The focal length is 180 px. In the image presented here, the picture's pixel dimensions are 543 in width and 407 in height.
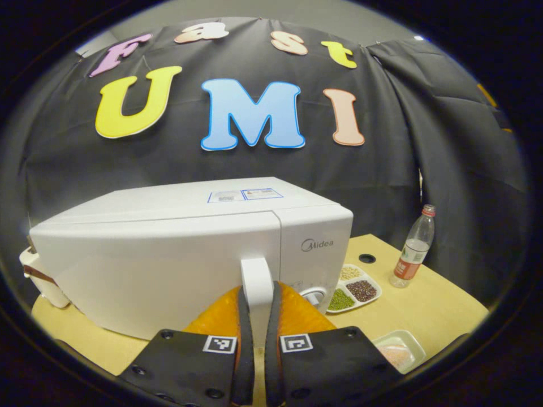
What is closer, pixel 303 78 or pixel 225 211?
pixel 225 211

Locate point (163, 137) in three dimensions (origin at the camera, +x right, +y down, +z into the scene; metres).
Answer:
(-0.338, -0.243, 0.465)

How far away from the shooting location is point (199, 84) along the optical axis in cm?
44.8

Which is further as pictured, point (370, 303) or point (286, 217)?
point (370, 303)

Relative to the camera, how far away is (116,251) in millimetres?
107

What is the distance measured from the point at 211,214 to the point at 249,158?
0.45 m

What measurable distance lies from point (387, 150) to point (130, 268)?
935mm

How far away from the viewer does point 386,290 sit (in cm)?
34.1

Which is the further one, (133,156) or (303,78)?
(303,78)

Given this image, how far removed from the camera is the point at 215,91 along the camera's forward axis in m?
0.47

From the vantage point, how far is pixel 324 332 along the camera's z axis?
6.2cm

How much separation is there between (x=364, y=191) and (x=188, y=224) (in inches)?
28.65

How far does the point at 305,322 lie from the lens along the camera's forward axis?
78 millimetres

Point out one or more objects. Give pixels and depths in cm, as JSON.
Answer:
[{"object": "closed microwave", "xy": [168, 254], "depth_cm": 12.0}]

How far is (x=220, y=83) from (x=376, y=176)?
74.1 cm

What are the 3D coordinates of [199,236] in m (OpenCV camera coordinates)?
(-0.053, 0.027, 0.124)

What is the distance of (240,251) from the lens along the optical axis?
0.14m

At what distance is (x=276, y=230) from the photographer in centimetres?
13.9
